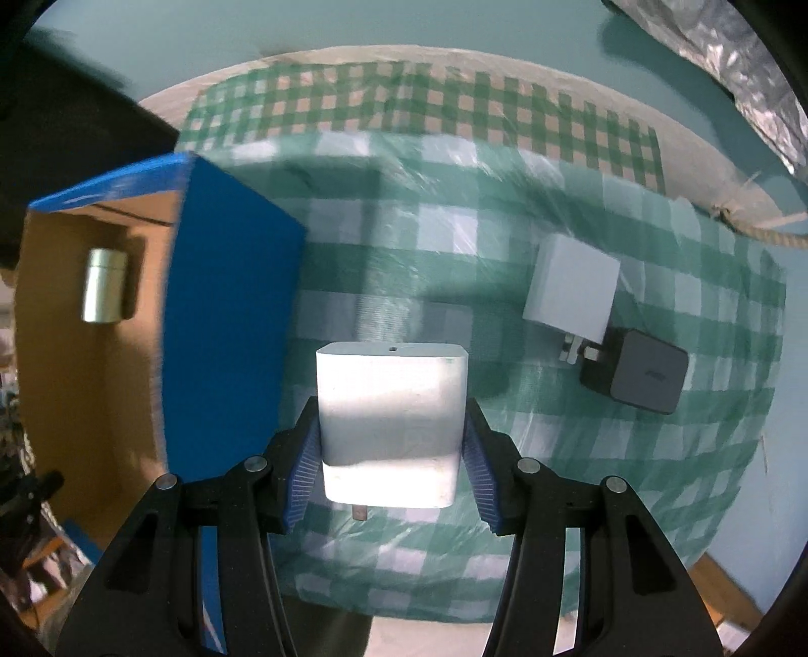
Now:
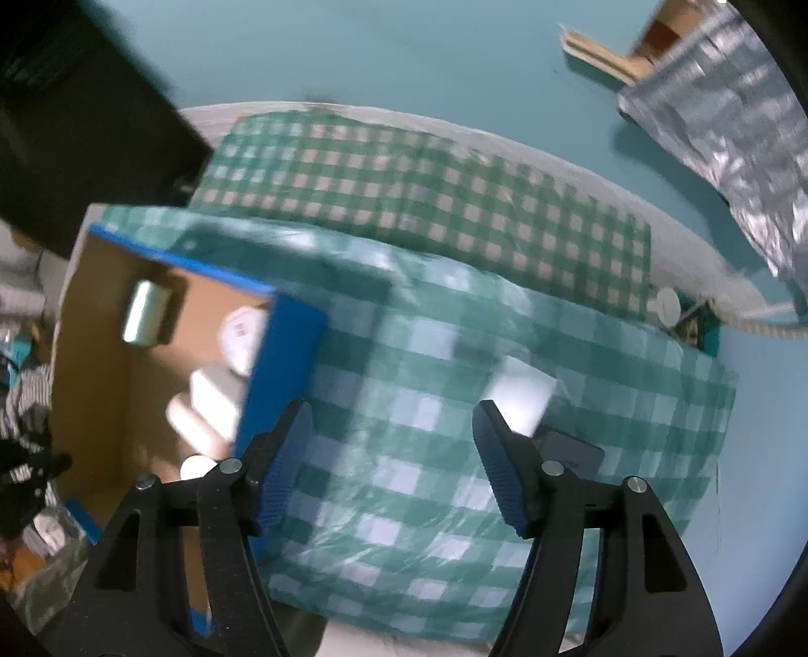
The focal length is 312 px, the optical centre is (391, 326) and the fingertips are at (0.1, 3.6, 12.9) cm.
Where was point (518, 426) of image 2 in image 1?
[583, 331]
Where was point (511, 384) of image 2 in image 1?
[564, 274]
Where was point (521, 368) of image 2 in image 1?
[574, 250]
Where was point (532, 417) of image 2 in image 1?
[598, 317]
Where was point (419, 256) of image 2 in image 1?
[411, 136]
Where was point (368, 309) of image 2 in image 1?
[356, 208]
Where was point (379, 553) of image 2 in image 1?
[421, 533]
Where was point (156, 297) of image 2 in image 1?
[112, 264]
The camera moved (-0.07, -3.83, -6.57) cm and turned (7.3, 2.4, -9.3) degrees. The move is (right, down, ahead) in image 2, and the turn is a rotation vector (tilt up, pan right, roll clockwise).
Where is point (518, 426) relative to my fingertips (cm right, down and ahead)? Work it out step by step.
Same point in image 1: (583, 331)
Lens distortion: too large to triangulate
Depth by eye ≈ 21.1 cm
Right of the camera ≈ 9.5 cm
Down from the camera ≈ 7.4 cm
Offset = (right, down, depth) − fingertips = (9.5, 7.4, 21.1) − (0.1, 3.6, 12.9) = (9.4, 3.8, 8.2) cm
Between the fingers? no
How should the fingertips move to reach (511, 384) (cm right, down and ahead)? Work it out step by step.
Same point in image 1: (564, 274)
Lens distortion: too large to triangulate
Depth by eye ≈ 21.5 cm
Right of the camera ≈ 8.8 cm
Down from the camera ≈ 4.3 cm
Offset = (right, down, depth) − fingertips = (8.8, 4.3, 21.5) − (0.1, 3.6, 12.9) = (8.7, 0.7, 8.6) cm
Between the fingers? no
